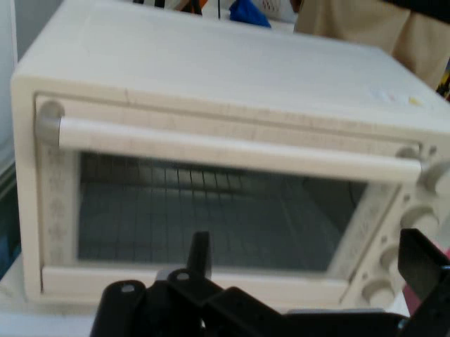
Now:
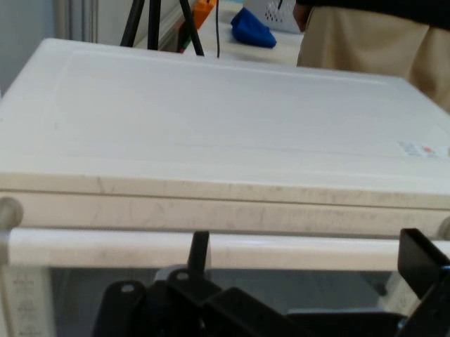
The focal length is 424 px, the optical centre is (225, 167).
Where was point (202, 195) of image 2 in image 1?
[207, 112]
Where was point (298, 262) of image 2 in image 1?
[279, 164]
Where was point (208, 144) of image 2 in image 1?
[211, 79]
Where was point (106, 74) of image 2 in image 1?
[124, 25]
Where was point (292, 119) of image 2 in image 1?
[282, 70]
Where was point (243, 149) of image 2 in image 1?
[240, 84]
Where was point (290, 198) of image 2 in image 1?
[276, 120]
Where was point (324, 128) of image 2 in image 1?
[308, 78]
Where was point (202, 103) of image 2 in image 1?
[206, 52]
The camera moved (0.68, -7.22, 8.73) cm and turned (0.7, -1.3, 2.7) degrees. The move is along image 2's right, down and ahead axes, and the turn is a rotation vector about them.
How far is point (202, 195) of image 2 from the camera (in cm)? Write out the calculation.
In image 1: (207, 112)
Lens distortion: small
With the camera's turn undone = (207, 112) rotated by (-0.7, 1.3, -2.7) degrees = (214, 118)
Parallax in y = 118 − 195 = -77 px
Pixels from centre = 118 − 167 = -49 px
Depth = (focal length × move down − pixels from centre × move ahead) ÷ parallax = (424 × (-7.22) − (-49) × 8.73) ÷ (-77) = (-3061.28 − (-427.77)) ÷ (-77) = -2633.51 ÷ (-77) = 34.2 cm
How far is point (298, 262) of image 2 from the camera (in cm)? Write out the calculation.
In image 1: (279, 164)
Lens distortion: small
With the camera's turn undone = (279, 164) rotated by (-0.7, 1.3, -2.7) degrees = (289, 166)
Parallax in y = 166 − 262 = -96 px
Pixels from centre = 166 − 167 = -1 px
Depth = (focal length × move down − pixels from centre × move ahead) ÷ parallax = (424 × (-7.22) − (-1) × 8.73) ÷ (-96) = (-3061.28 − (-8.73)) ÷ (-96) = -3052.55 ÷ (-96) = 31.8 cm
